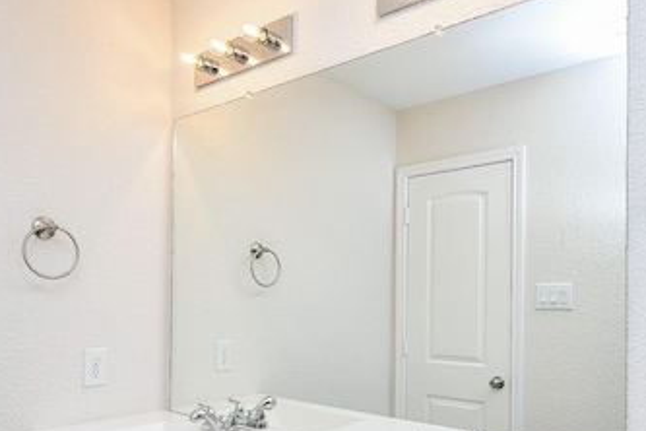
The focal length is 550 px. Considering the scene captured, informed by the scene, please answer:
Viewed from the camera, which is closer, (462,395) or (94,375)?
(462,395)

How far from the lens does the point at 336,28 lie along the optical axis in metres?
1.64

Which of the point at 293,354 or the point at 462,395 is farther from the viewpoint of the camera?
the point at 293,354

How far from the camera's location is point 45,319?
1.74 meters

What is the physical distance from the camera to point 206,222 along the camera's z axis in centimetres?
203

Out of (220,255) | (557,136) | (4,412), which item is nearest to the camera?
(557,136)

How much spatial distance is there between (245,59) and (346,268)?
786mm

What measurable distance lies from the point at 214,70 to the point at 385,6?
0.72m

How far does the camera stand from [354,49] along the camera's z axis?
62.7 inches

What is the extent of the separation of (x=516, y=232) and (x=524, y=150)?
7.2 inches

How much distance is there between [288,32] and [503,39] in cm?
71

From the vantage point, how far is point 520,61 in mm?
1267

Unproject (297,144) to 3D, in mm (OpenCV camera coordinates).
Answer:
(-76, -216, 1809)

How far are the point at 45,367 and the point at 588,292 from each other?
5.17 feet

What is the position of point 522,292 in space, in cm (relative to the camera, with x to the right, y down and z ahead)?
(45, 18, 121)

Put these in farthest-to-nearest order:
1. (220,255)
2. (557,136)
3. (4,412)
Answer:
(220,255), (4,412), (557,136)

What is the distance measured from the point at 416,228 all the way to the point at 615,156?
50 cm

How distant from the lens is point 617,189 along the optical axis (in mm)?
1084

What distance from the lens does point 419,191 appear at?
1.44 metres

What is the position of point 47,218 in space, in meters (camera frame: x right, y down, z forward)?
(-0.85, 0.02, 1.77)

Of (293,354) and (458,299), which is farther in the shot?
(293,354)

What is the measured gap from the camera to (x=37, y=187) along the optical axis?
1.78 metres

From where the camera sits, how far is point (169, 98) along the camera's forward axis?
7.15ft
